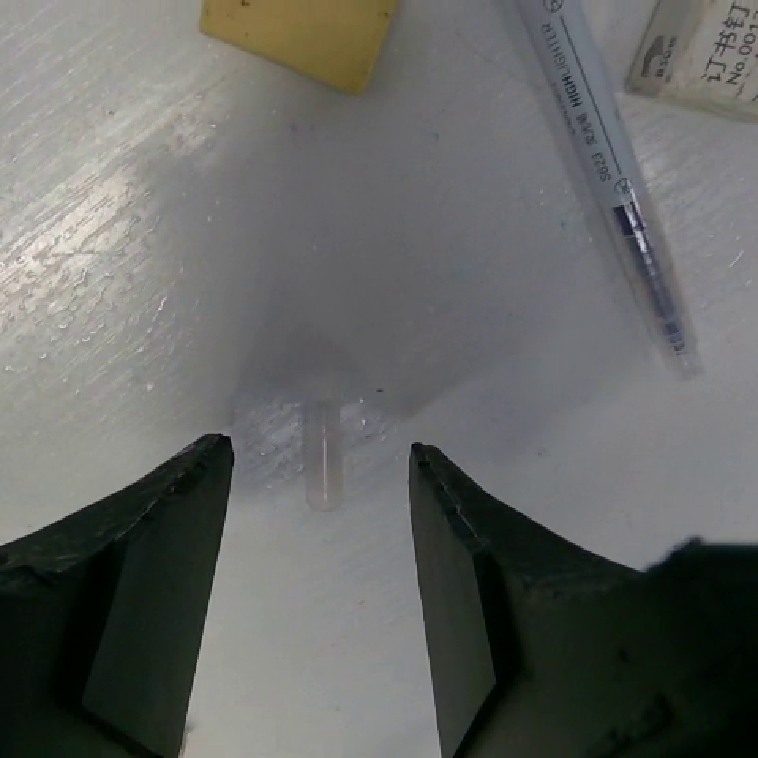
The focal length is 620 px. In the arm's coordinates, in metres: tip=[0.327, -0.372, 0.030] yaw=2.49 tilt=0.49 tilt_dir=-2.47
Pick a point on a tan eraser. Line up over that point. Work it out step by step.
Tan eraser: pixel (297, 32)
Going straight down, the gripper lands at: (311, 429)
Error right in the picture ~ -0.002 m
Error up in the picture ~ 0.089 m
Picture right, in the arm's axes = (cos(yaw), sin(yaw)) = (cos(2.49), sin(2.49)) = (-0.795, 0.606)
Picture up, in the arm's axes = (-sin(yaw), cos(yaw)) = (-0.606, -0.795)
Move = error right * picture right + error up * picture up = -0.002 * (-0.795, 0.606) + 0.089 * (-0.606, -0.795) = (-0.052, -0.072) m
New position = tip + move = (0.327, -0.372) + (-0.052, -0.072) = (0.275, -0.444) m
Distance to move = sqrt((-0.052)**2 + (-0.072)**2) = 0.089 m
Lined up before moving (within 0.02 m)? 0.089 >= 0.02, so no
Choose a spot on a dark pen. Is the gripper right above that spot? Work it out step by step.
Dark pen: pixel (610, 176)
Going straight down, the gripper lands at: (311, 429)
Error right in the picture ~ 0.066 m
Error up in the picture ~ 0.063 m
Picture right, in the arm's axes = (cos(yaw), sin(yaw)) = (cos(2.49), sin(2.49)) = (-0.795, 0.606)
Picture up, in the arm's axes = (-sin(yaw), cos(yaw)) = (-0.606, -0.795)
Move = error right * picture right + error up * picture up = 0.066 * (-0.795, 0.606) + 0.063 * (-0.606, -0.795) = (-0.091, -0.010) m
New position = tip + move = (0.327, -0.372) + (-0.091, -0.010) = (0.236, -0.382) m
Distance to move = sqrt((-0.091)**2 + (-0.010)**2) = 0.092 m
Lined up (within 0.02 m)? 0.092 >= 0.02, so no
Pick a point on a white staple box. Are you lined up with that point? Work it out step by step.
White staple box: pixel (736, 54)
Going straight down, the gripper lands at: (311, 429)
Error right in the picture ~ 0.082 m
Error up in the picture ~ 0.086 m
Picture right, in the arm's axes = (cos(yaw), sin(yaw)) = (cos(2.49), sin(2.49)) = (-0.795, 0.606)
Picture up, in the arm's axes = (-sin(yaw), cos(yaw)) = (-0.606, -0.795)
Move = error right * picture right + error up * picture up = 0.082 * (-0.795, 0.606) + 0.086 * (-0.606, -0.795) = (-0.117, -0.019) m
New position = tip + move = (0.327, -0.372) + (-0.117, -0.019) = (0.210, -0.391) m
Distance to move = sqrt((-0.117)**2 + (-0.019)**2) = 0.119 m
Lined up (within 0.02 m)? 0.119 >= 0.02, so no
